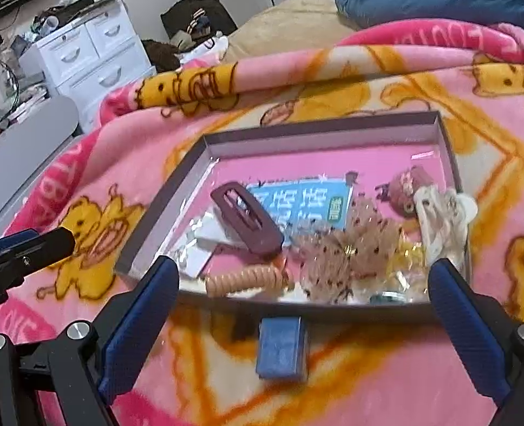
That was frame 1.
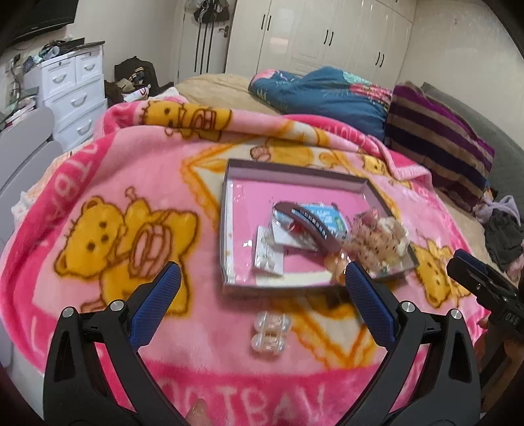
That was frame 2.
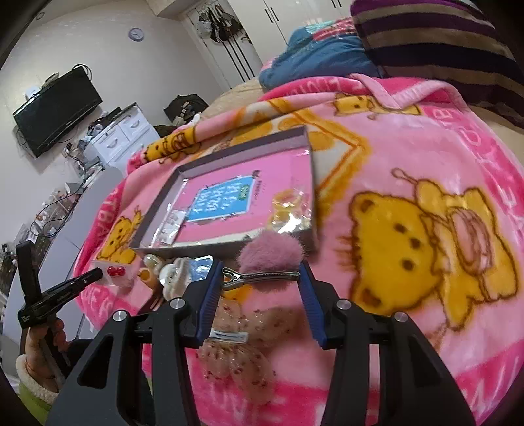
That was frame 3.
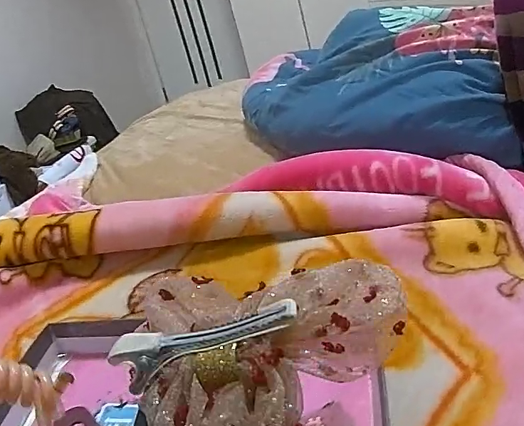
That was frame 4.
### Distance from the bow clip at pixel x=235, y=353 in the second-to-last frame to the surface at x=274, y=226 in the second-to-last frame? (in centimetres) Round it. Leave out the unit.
14

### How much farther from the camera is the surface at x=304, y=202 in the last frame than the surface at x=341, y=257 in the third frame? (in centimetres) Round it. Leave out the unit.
30

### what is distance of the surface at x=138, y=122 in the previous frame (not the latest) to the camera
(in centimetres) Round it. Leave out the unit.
129

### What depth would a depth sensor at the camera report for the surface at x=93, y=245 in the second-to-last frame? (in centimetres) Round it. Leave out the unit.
44

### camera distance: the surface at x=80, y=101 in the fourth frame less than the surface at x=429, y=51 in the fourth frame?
No

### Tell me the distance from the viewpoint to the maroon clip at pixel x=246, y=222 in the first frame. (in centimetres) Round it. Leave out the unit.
30

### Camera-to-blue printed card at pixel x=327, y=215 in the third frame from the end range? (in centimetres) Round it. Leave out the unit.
33

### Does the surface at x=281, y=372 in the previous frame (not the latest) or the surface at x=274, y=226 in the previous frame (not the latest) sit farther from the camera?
surface at x=274, y=226 in the previous frame (not the latest)

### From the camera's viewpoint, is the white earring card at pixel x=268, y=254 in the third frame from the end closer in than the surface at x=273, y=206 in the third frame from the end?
Yes

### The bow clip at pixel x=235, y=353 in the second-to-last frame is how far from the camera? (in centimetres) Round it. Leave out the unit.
13

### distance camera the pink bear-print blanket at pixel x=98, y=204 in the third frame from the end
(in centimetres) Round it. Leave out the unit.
24

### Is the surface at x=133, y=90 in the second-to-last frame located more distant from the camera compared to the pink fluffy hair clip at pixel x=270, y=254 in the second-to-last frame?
Yes

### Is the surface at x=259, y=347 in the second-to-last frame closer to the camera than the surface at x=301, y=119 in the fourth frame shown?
Yes

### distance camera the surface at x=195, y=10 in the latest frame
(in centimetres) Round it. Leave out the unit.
298

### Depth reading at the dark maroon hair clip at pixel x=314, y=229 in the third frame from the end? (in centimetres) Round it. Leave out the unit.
26

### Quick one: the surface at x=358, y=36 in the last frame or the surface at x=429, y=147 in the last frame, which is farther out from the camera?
surface at x=358, y=36 in the last frame

